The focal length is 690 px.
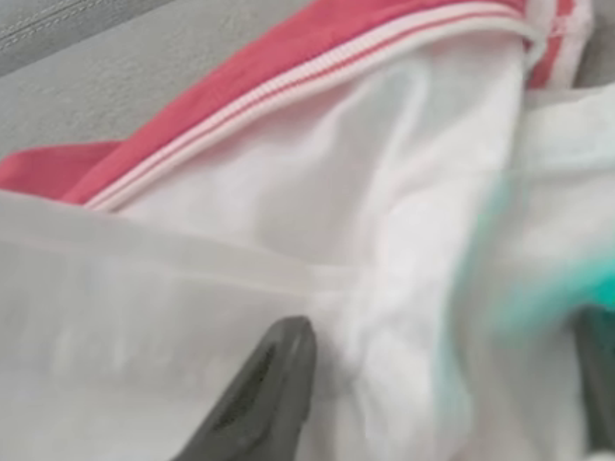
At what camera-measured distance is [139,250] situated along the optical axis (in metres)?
0.11

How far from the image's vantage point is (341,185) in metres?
0.11

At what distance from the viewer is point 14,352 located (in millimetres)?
106

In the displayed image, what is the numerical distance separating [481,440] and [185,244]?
0.05 m

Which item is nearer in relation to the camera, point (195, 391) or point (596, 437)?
point (596, 437)

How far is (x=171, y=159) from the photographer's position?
0.13 meters

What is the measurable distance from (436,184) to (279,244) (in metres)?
0.03

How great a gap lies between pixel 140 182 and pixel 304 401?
0.06 m

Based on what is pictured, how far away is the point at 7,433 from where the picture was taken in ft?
0.34

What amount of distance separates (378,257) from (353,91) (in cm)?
3.1

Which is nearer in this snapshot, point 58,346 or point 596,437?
point 596,437

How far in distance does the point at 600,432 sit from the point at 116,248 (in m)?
0.07

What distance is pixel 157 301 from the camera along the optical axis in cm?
10.6

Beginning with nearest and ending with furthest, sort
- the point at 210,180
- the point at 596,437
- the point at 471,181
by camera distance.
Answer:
1. the point at 596,437
2. the point at 471,181
3. the point at 210,180

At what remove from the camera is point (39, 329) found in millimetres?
106

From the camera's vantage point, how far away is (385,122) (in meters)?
0.11

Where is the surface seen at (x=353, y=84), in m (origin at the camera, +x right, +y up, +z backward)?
(0.008, 0.024, -0.116)

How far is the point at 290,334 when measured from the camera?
0.10 metres

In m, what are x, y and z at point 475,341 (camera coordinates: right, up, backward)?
(0.022, -0.014, -0.086)

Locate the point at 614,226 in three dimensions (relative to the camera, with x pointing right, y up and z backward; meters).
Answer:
(0.042, 0.001, -0.090)

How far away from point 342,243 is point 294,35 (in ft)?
0.16

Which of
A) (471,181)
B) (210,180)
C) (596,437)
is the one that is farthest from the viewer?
(210,180)
